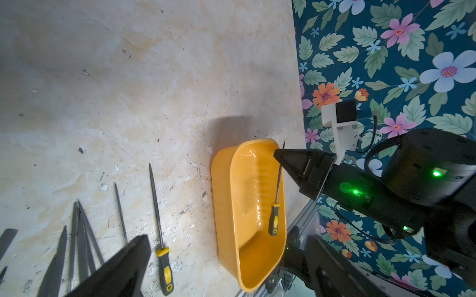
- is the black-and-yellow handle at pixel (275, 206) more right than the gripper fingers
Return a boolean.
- true
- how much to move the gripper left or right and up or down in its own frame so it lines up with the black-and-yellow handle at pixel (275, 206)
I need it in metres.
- 0.086 m to the right / 0.152 m down
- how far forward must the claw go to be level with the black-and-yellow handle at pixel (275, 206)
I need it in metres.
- approx. 0.179 m
